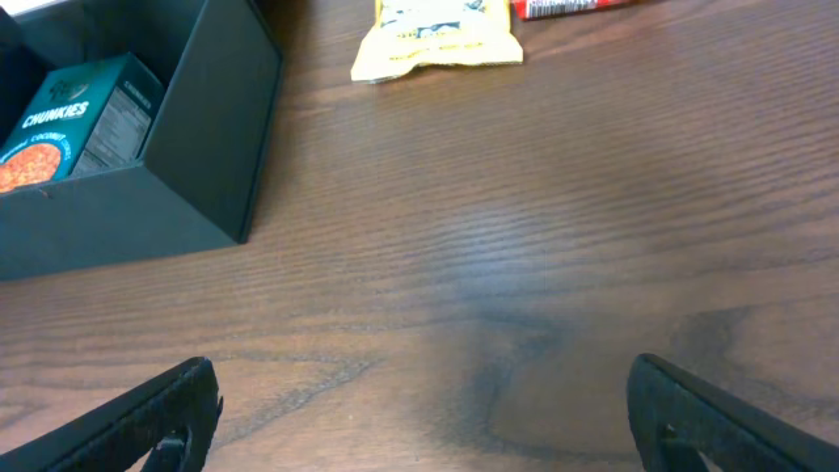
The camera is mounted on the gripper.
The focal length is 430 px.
gripper tip distance to the yellow pack at (429,32) (centimetres): 25
L/R of the teal carton at (80,131) w.r.t. gripper: left
fingers to the teal carton at (80,131) forward along the gripper's pointing direction (centimetres): 21
Vertical direction from the gripper's centerline to the teal carton at (80,131) in wrist view: up
